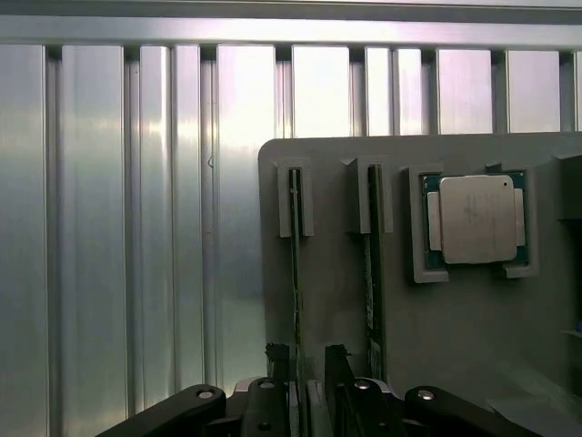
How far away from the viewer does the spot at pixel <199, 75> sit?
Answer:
190mm
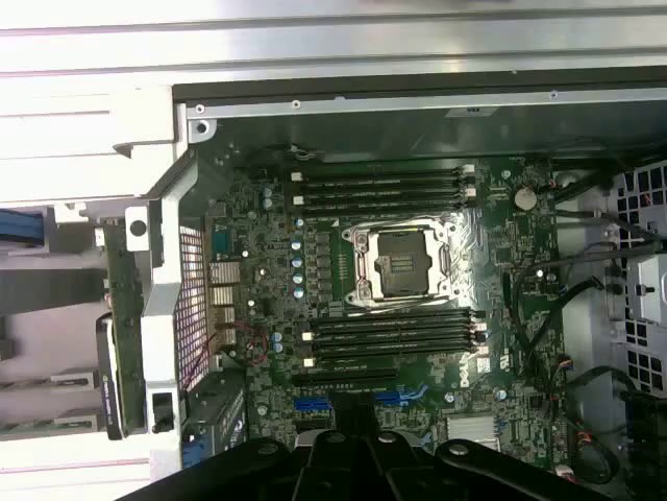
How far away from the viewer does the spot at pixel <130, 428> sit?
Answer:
305mm
